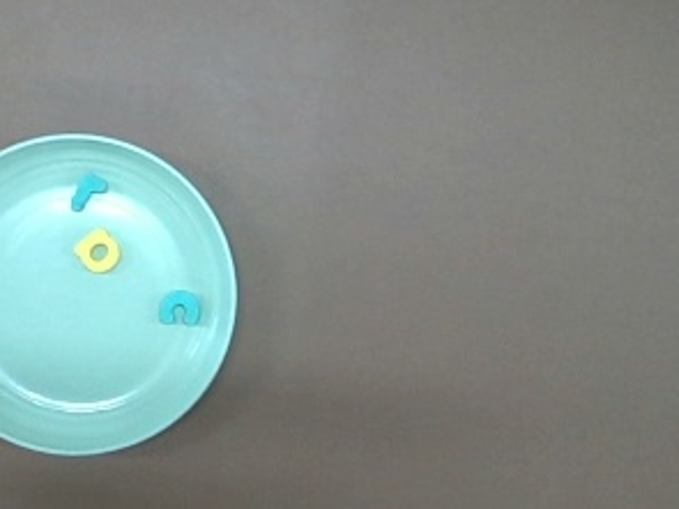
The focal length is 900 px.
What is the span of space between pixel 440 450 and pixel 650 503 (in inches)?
5.70

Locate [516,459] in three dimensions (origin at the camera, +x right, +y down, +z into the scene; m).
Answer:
(0.113, 0.134, 0.610)

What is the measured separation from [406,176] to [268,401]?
0.170m

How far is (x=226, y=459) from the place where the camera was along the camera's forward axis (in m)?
0.577

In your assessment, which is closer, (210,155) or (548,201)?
(210,155)

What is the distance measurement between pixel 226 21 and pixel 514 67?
0.611 feet

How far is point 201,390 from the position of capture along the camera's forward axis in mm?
548

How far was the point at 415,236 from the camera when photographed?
591 millimetres

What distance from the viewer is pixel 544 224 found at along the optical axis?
60.5cm

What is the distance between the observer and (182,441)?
0.571 metres

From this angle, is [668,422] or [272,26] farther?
[668,422]

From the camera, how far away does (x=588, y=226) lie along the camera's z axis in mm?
610

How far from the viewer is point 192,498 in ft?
1.882

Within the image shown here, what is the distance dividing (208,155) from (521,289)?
220 mm

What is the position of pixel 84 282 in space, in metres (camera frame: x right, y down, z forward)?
(-0.162, 0.018, 0.550)

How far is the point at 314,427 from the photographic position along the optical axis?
585mm

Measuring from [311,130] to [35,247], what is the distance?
191mm

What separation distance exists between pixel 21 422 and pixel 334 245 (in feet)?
0.750

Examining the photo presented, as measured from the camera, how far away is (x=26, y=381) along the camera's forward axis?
54.5 centimetres

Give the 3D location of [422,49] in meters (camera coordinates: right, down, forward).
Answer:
(0.050, -0.130, 0.585)
